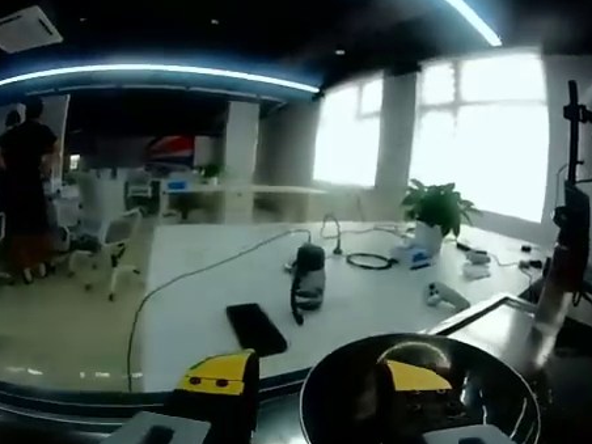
Find the distance between the spot at pixel [148, 149] and the camera. I need it in meters. Answer in a sentence.
=> From where the picture was taken, the spot at pixel [148, 149] is about 4.77 meters away.
Find the distance between the spot at pixel [349, 178] and the camera. I need it in meters. Answer in a sentence.
=> From where the picture was taken, the spot at pixel [349, 178] is about 4.34 meters away.
Find the distance between the spot at pixel [266, 125] and the camera. I need it in meters. Answer in a sentence.
=> From where the picture was taken, the spot at pixel [266, 125] is about 6.07 meters away.
Find the distance between the spot at pixel [491, 46] and the camera. I need it in meters. Answer in a sentence.
=> From where the picture was taken, the spot at pixel [491, 46] is about 2.00 meters away.
Find the distance between the spot at pixel [143, 153] and the camera. I need it in meters. Answer in a sentence.
=> From where the picture was taken, the spot at pixel [143, 153] is about 4.72 meters away.
